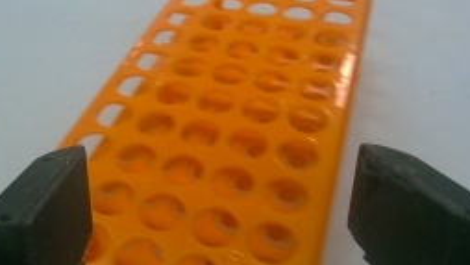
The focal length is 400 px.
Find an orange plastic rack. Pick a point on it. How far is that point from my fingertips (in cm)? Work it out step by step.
Where the fingertips would meet: pixel (223, 199), depth ≈ 11.2 cm
Orange plastic rack: pixel (210, 128), depth ≈ 18.9 cm
Ahead = object depth - fingertip depth = 18.9 - 11.2 = 7.7 cm
Right of the fingertips ≈ 0.0 cm
Down from the fingertips ≈ -2.8 cm
Straight-line distance = √(ahead² + right² + down²) = √(7.7² + 0.0² + (-2.8)²) = 8.2 cm
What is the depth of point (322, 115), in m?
0.188
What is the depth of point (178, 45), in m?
0.230
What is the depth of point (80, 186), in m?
0.094
